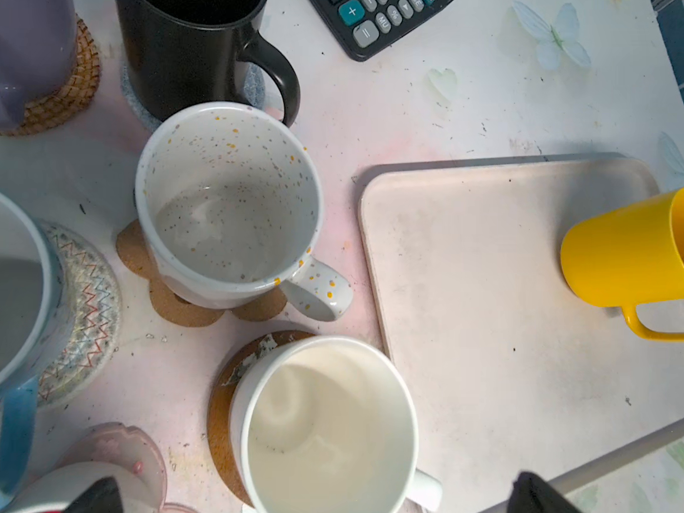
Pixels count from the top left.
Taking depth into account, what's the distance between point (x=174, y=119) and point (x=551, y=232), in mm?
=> around 374 mm
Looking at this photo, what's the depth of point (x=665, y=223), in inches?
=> around 12.8 in
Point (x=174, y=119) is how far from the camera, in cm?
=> around 18.1 cm
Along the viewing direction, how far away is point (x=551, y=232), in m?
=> around 0.415 m
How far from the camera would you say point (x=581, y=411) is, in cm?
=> around 38.3 cm
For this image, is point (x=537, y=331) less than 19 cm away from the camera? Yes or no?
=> no
